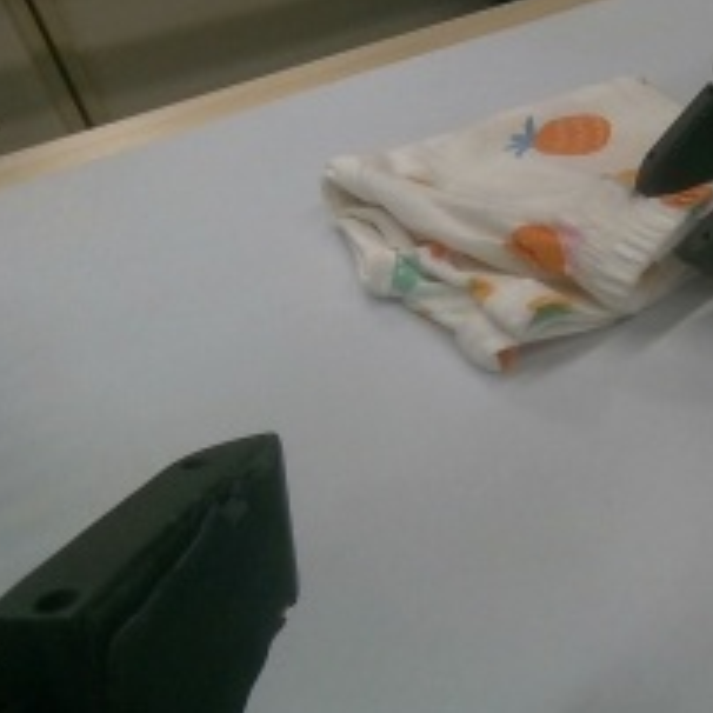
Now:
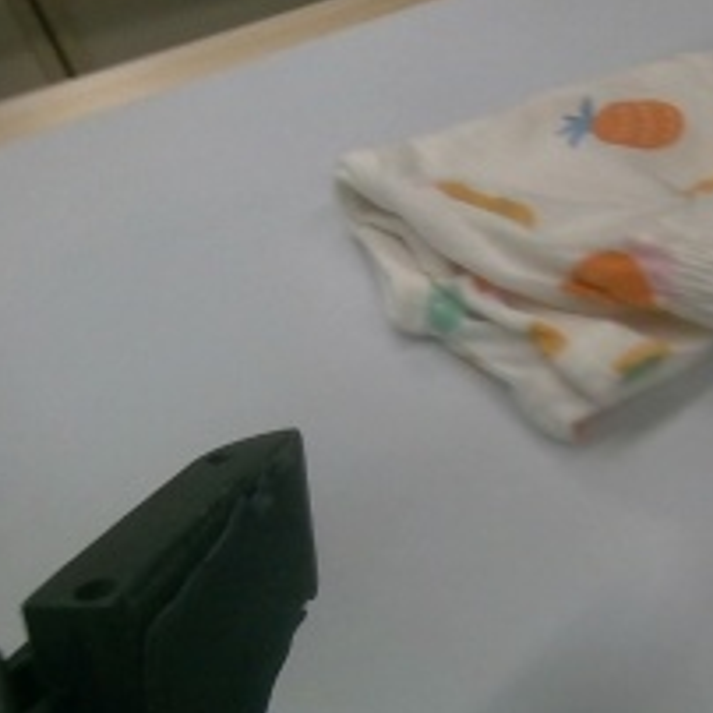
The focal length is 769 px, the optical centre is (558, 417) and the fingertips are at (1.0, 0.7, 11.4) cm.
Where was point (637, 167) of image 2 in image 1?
[570, 167]
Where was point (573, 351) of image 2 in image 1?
[501, 297]
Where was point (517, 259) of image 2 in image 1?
[470, 225]
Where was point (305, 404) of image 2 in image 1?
[294, 372]
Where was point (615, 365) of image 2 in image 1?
[529, 305]
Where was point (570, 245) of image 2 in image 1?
[514, 215]
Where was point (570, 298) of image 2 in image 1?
[509, 257]
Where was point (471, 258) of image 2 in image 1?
[433, 226]
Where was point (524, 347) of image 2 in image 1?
[465, 299]
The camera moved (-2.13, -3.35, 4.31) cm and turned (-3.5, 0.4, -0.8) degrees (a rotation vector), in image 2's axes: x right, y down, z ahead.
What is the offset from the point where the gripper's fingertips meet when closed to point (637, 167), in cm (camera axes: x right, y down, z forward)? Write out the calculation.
Same point in image 1: (570, 167)
Lens distortion: small
Without the rotation = (570, 167) rotated by (3.5, -0.4, 0.8) degrees = (569, 114)
Shift in x = 569 - 637 = -68 px
Pixels from centre = 569 - 558 = 11 px
Depth = (focal length * move right - pixels from centre * move ahead) / shift = (769 * (-2.13) - 11 * 4.31) / (-68) = (-1637.97 - 47.41) / (-68) = -1685.38 / (-68) = 24.8 cm
Right of the camera = (x - centre x) * depth / focal length = (637 - 558) * 24.8 / 769 = 2.5 cm
Down from the camera = (y - centre y) * depth / focal length = (167 - 417) * 24.8 / 769 = -8.1 cm
Offset = (right, down, depth) - fingertips = (2.5, -8.1, 24.8) - (1.0, 0.7, 11.4) = (1.5, -8.8, 13.4) cm
Between the fingers? no
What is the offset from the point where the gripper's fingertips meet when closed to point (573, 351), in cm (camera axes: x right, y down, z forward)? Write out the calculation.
Same point in image 1: (501, 297)
Lens distortion: small
Without the rotation = (501, 297) rotated by (3.5, -0.4, 0.8) degrees = (497, 247)
Shift in y = 247 - 351 = -104 px
Pixels from centre = 247 - 417 = -170 px
Depth = (focal length * move down - pixels from centre * move ahead) / shift = (769 * (-3.35) - (-170) * 4.31) / (-104) = (-2576.15 - (-732.7)) / (-104) = -1843.45 / (-104) = 17.7 cm
Right of the camera = (x - centre x) * depth / focal length = (573 - 558) * 17.7 / 769 = 0.3 cm
Down from the camera = (y - centre y) * depth / focal length = (351 - 417) * 17.7 / 769 = -1.5 cm
Offset = (right, down, depth) - fingertips = (0.3, -1.5, 17.7) - (1.0, 0.7, 11.4) = (-0.7, -2.2, 6.3) cm
Between the fingers? no
